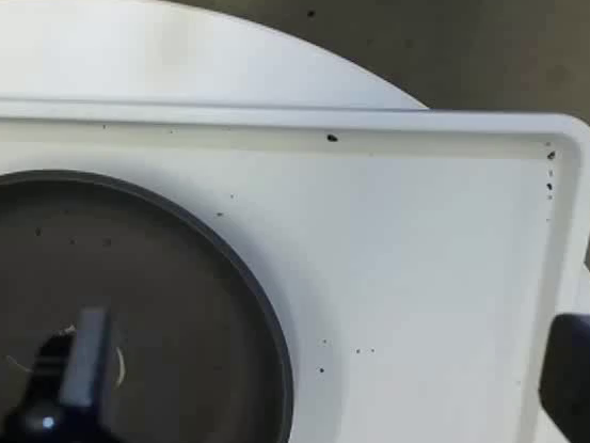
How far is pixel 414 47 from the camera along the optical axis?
1.212 m

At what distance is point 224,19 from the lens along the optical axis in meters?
0.519

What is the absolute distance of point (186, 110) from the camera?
20.34 inches

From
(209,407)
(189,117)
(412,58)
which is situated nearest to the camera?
(189,117)

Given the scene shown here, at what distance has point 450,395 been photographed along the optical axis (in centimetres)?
58.3

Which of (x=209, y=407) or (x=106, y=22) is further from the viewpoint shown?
(x=209, y=407)

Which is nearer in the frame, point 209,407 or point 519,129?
point 519,129

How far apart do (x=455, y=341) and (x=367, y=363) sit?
63 millimetres

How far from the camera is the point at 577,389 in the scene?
0.157 metres

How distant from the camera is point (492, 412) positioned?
58.6 centimetres

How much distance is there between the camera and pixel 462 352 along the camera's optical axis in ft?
1.883

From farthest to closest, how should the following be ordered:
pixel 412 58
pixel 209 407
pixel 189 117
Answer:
1. pixel 412 58
2. pixel 209 407
3. pixel 189 117

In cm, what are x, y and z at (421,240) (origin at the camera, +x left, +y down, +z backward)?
(-8.5, 1.4, -55.4)

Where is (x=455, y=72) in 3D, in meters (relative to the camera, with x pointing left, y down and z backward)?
(-0.232, -0.221, -1.221)

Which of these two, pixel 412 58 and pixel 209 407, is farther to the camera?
pixel 412 58

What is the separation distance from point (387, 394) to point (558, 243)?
0.157 metres

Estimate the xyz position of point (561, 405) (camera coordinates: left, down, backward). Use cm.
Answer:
(-5.2, 3.6, -16.2)

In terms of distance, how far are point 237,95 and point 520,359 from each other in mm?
269

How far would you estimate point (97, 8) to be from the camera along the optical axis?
0.517 meters

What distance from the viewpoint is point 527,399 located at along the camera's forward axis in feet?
1.891

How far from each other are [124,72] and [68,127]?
0.181 ft

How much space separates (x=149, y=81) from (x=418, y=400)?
29.9 centimetres

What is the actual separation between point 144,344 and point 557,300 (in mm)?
286
